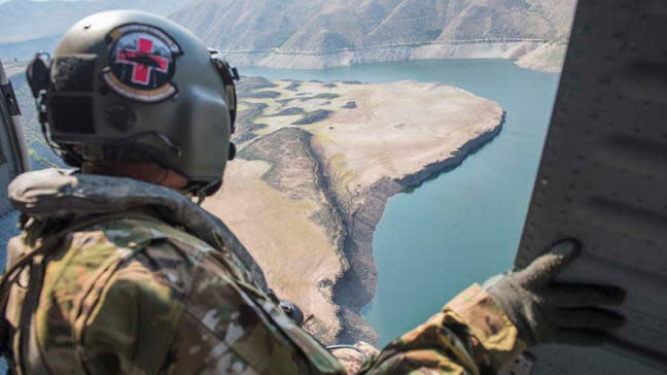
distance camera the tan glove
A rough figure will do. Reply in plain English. It's 74 centimeters away.
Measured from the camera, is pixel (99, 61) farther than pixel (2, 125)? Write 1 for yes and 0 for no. 0
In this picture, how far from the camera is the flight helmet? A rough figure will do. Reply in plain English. Around 71 centimeters.
